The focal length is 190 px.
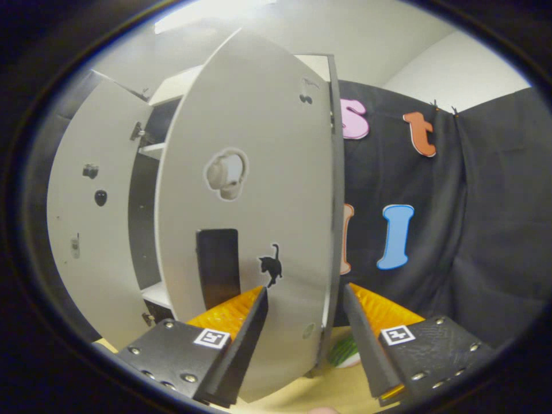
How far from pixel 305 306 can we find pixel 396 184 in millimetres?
662

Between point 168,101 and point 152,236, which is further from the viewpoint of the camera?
point 152,236

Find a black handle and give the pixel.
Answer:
(217, 264)

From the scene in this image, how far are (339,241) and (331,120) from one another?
258 mm

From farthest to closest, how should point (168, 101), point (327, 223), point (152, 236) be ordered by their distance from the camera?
point (152, 236) > point (168, 101) > point (327, 223)

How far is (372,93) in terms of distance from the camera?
63.7 centimetres

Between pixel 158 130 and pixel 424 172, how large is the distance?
1.045 meters

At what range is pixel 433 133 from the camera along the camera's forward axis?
60.6 centimetres

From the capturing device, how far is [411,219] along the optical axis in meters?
0.637

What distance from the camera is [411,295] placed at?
2.088 feet

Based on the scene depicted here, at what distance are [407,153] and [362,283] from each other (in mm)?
688

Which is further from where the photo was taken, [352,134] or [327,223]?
[352,134]

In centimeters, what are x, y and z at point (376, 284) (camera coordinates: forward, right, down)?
(65.9, 43.6, 39.6)

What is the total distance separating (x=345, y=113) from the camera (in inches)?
25.26

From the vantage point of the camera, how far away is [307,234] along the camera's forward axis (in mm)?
251

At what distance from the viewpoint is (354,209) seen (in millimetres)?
653

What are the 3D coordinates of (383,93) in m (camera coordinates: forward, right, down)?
(0.634, 0.500, -0.655)

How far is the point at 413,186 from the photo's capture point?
0.630 m
